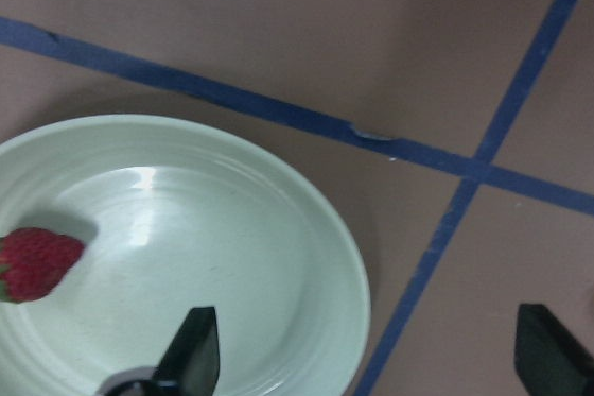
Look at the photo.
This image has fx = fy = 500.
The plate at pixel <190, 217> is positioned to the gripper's left.
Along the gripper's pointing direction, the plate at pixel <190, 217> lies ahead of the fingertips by 66 mm.
